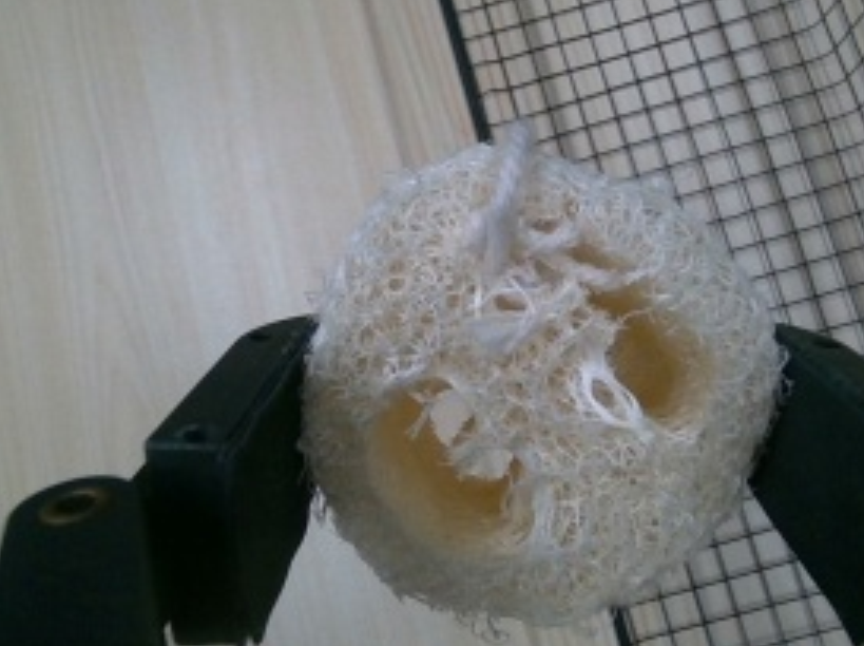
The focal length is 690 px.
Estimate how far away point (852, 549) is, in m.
0.074
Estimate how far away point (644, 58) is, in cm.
28.3
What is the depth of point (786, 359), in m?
0.087
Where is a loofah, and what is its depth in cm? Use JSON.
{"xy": [545, 359], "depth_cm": 8.0}
